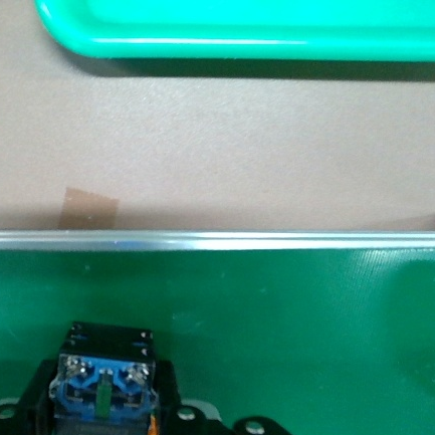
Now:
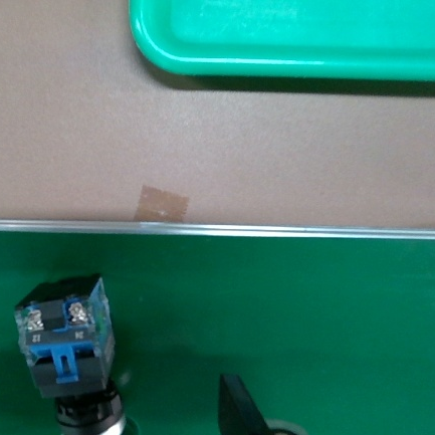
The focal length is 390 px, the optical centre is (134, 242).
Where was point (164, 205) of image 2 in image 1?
[91, 208]
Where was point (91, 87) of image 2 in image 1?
[3, 77]
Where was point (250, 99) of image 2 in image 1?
[182, 88]
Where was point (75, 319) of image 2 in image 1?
moved
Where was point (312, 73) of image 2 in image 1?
[244, 56]
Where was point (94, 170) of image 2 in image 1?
[12, 171]
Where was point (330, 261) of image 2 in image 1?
[258, 273]
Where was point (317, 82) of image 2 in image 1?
[256, 67]
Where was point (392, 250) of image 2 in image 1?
[328, 258]
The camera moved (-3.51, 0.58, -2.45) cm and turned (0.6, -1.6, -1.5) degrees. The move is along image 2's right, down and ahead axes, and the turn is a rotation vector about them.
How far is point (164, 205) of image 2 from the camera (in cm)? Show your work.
Match in image 1: (91, 208)
Lens distortion: small
With the camera's turn undone = (91, 208) rotated by (-0.6, 1.6, 1.5) degrees = (103, 211)
Disparity in x = 103 - 164 = -61 px
Pixels from centre = 103 - 134 = -31 px
Depth = (focal length × move right - pixels from centre × move ahead) / disparity = (390 × (-3.51) - (-31) × (-2.45)) / (-61) = (-1368.9 - 75.95) / (-61) = -1444.85 / (-61) = 23.7 cm
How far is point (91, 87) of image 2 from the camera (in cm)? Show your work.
Match in image 1: (3, 77)
Lens distortion: small
With the camera's turn undone = (3, 77) rotated by (-0.6, 1.6, 1.5) degrees = (20, 80)
Disparity in x = 20 - 91 = -71 px
Pixels from centre = 20 - 134 = -114 px
Depth = (focal length × move right - pixels from centre × move ahead) / disparity = (390 × (-3.51) - (-114) × (-2.45)) / (-71) = (-1368.9 - 279.3) / (-71) = -1648.2 / (-71) = 23.2 cm
